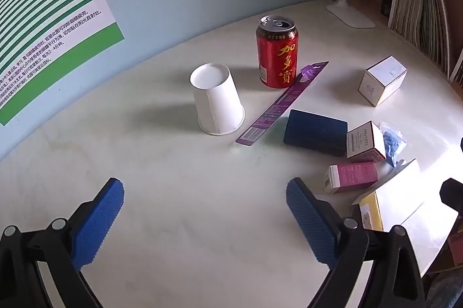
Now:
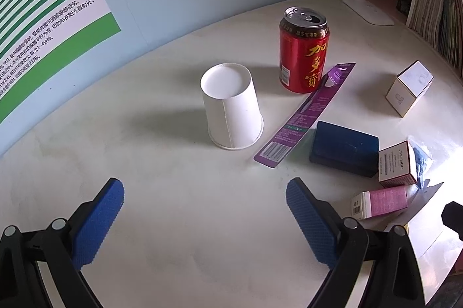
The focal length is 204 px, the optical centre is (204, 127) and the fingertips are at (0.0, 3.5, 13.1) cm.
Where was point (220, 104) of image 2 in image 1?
[205, 95]
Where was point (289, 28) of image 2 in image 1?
[262, 33]
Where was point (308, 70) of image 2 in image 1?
[281, 68]
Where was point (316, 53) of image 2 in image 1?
[287, 52]
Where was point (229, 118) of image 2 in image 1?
[213, 106]
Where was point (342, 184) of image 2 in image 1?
[314, 162]
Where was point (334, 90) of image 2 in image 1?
[306, 84]
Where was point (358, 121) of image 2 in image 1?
[331, 110]
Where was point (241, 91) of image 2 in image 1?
[221, 82]
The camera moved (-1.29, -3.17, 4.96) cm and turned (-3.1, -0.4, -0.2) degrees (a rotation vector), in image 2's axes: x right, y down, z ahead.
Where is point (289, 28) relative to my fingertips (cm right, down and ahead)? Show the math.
Same point in image 1: (262, 33)
Lens distortion: too large to triangulate
Depth ≈ 19.8 cm
Right of the camera ≈ 9.7 cm
Down from the camera ≈ -11.2 cm
From the fingertips = (right, down, depth) - fingertips = (9.7, -11.2, 19.8) - (0.0, 3.5, 13.1) = (9.7, -14.7, 6.7) cm
Between the fingers? no
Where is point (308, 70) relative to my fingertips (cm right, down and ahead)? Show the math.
Same point in image 1: (281, 68)
Lens distortion: too large to triangulate
Depth ≈ 22.6 cm
Right of the camera ≈ 13.1 cm
Down from the camera ≈ -7.1 cm
From the fingertips = (right, down, depth) - fingertips = (13.1, -7.1, 22.6) - (0.0, 3.5, 13.1) = (13.1, -10.6, 9.5) cm
Between the fingers? no
